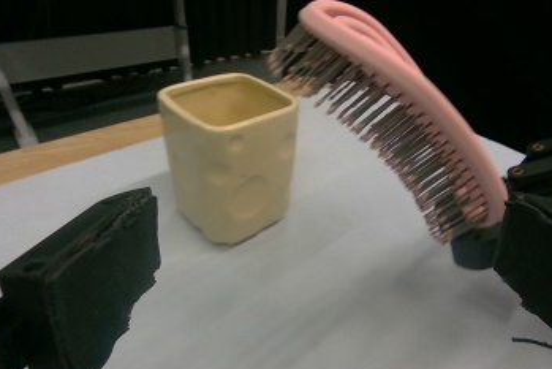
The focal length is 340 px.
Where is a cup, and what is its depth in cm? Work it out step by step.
Location: (230, 114)
Opposite edges: (222, 74), (251, 236)
Apparent size = sqrt((251 - 222)^2 + (236 - 74)^2) = 165 px
True size: about 13.5 cm
Depth = focal length * true size / apparent size = 340 * 13.5 / 165 = 27.8 cm
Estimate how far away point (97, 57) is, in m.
1.483
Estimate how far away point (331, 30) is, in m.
0.112
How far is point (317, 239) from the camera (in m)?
0.299
